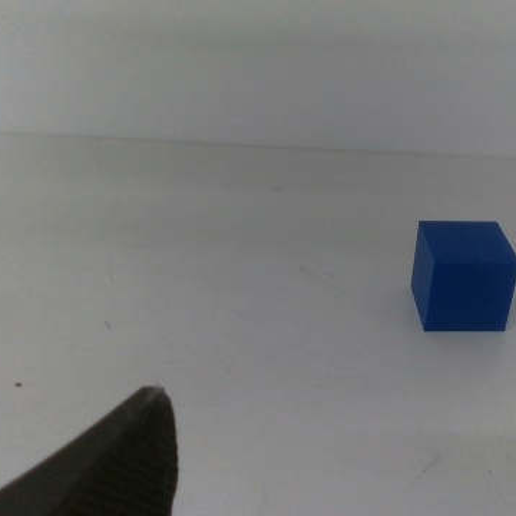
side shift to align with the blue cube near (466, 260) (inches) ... right: 2.7
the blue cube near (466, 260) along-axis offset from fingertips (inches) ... 10.0
